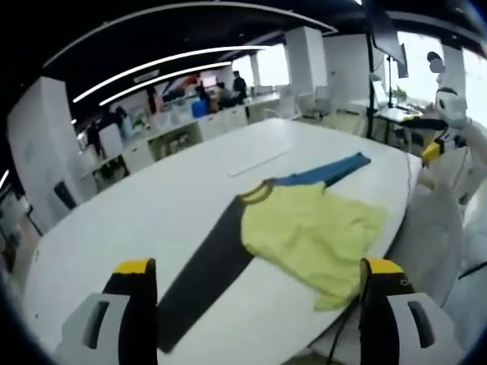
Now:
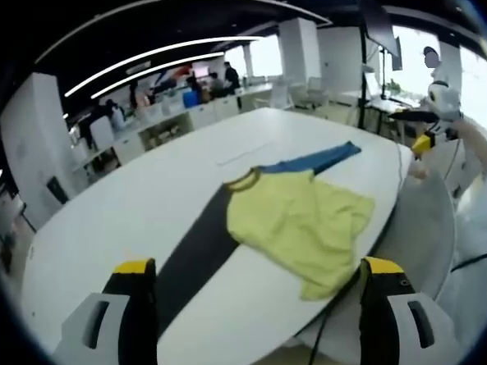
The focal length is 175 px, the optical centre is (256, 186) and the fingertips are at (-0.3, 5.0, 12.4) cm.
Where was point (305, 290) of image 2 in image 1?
[318, 301]
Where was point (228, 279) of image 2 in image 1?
[243, 291]
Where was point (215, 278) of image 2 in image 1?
[231, 290]
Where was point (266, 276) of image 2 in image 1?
[280, 288]
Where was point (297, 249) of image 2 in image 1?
[312, 261]
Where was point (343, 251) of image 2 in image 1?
[356, 262]
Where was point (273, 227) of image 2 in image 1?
[287, 240]
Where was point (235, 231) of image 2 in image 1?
[249, 244]
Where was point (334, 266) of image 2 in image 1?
[347, 277]
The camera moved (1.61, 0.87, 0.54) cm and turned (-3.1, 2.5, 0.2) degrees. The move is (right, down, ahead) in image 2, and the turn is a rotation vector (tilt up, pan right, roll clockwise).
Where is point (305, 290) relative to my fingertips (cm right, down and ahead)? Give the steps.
Same point in image 1: (318, 301)
Lens distortion: too large to triangulate
Depth ≈ 25.8 cm
Right of the camera ≈ 8.6 cm
Down from the camera ≈ 18.4 cm
Offset = (right, down, depth) - fingertips = (8.6, 18.4, 25.8) - (-0.3, 5.0, 12.4) = (8.9, 13.4, 13.4) cm
Between the fingers? no
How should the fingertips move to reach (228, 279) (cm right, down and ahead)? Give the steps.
Same point in image 1: (243, 291)
Lens distortion: too large to triangulate
Depth ≈ 30.0 cm
Right of the camera ≈ -5.3 cm
Down from the camera ≈ 18.0 cm
Offset = (right, down, depth) - fingertips = (-5.3, 18.0, 30.0) - (-0.3, 5.0, 12.4) = (-5.0, 13.0, 17.6) cm
Between the fingers? no
